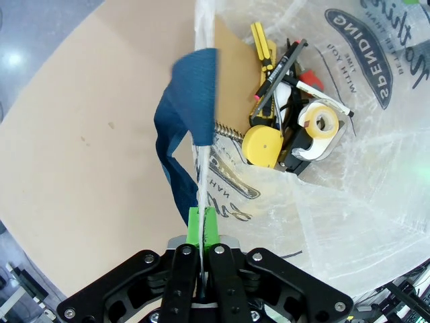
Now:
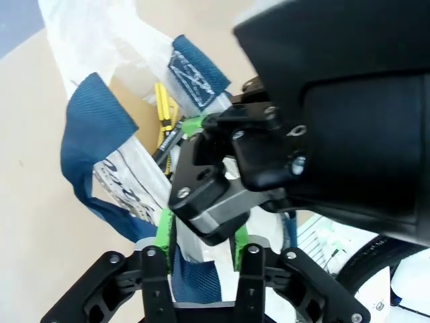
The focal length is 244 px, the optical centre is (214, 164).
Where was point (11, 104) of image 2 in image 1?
[92, 70]
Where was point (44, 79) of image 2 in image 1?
[124, 39]
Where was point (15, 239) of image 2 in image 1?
[111, 209]
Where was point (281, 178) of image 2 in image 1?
moved
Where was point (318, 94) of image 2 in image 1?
moved
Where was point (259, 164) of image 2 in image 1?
moved
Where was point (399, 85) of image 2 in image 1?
moved
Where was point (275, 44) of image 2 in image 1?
moved
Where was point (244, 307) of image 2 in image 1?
on the gripper
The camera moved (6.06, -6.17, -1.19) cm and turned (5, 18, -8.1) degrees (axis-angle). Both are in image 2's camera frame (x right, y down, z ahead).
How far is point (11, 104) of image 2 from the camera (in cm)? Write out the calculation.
Match in image 1: (92, 70)
Lens distortion: too large to triangulate
Depth by eye ≈ 30.0 cm
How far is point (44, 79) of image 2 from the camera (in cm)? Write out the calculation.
Match in image 1: (124, 39)
Lens distortion: too large to triangulate
Depth by eye ≈ 31.5 cm
